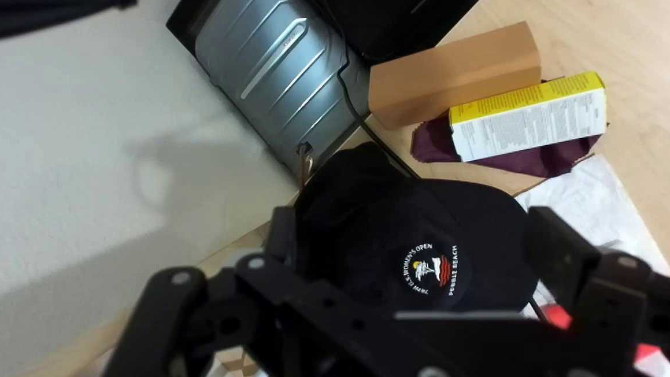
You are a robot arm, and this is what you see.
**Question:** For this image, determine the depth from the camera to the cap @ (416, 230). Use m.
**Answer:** approx. 0.414 metres

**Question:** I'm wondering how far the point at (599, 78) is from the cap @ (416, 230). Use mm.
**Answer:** approx. 210 millimetres

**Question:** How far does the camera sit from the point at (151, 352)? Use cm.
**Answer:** approx. 8.3 centimetres

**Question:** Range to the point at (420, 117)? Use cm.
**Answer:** approx. 45.4 centimetres

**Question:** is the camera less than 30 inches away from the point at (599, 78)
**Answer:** yes

